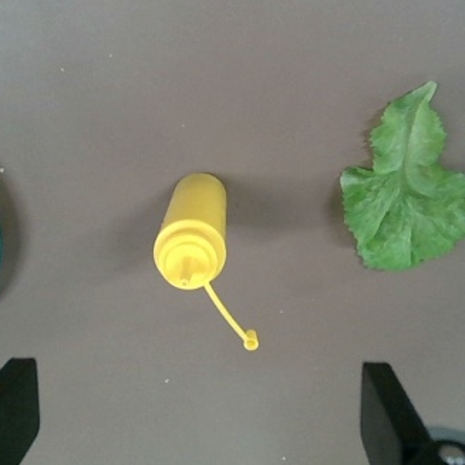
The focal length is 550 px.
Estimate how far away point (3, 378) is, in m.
0.136
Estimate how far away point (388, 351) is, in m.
0.538
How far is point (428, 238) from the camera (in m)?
0.499
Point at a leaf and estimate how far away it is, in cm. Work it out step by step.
Location: (410, 208)
Opposite edges: (343, 202), (441, 167)
Size in the image = sqrt((441 - 343)^2 + (202 - 167)^2) = 104 px
True size ≈ 8.7 cm
Depth = focal length * true size / size in the image = 550 * 8.7 / 104 = 46.0 cm
